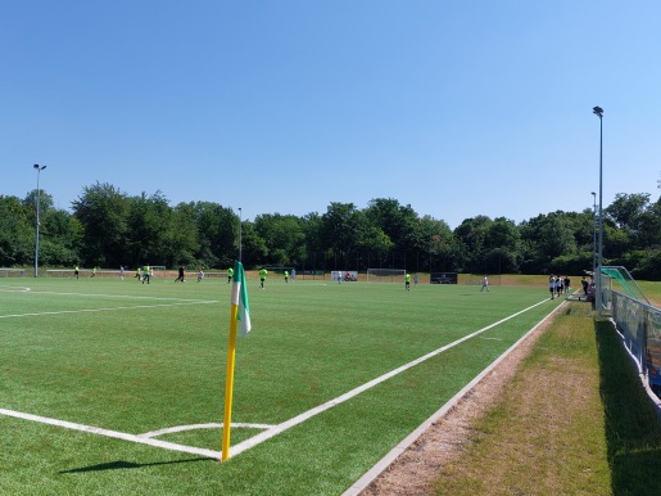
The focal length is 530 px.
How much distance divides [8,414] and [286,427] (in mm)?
3171

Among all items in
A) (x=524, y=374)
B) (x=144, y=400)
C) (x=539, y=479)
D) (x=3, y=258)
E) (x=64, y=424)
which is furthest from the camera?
(x=3, y=258)

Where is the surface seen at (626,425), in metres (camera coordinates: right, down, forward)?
(3.55, 2.14, 6.45)

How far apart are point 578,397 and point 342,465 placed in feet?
15.5

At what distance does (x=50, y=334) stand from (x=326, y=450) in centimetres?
980

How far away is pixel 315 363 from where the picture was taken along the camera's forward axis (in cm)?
981

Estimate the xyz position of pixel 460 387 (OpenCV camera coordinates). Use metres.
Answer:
(1.99, 2.15, 8.21)

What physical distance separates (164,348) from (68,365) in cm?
236

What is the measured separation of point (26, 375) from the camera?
25.8 ft

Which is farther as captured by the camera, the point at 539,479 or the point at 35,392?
the point at 35,392

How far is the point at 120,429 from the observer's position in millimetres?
5439

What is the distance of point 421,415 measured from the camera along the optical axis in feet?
21.3

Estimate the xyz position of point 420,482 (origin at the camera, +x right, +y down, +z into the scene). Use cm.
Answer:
(76, 199, 448)

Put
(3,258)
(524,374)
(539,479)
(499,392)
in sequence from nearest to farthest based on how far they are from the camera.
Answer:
(539,479) < (499,392) < (524,374) < (3,258)

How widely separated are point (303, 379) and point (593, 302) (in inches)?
992

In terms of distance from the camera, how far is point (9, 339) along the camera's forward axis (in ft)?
36.9

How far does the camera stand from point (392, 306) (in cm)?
2560

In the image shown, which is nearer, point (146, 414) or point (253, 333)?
point (146, 414)

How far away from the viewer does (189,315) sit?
1805cm

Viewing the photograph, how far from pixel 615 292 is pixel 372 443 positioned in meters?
16.2

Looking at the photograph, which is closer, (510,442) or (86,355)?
(510,442)

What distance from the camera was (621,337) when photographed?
15520mm

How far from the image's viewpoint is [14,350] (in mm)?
10041
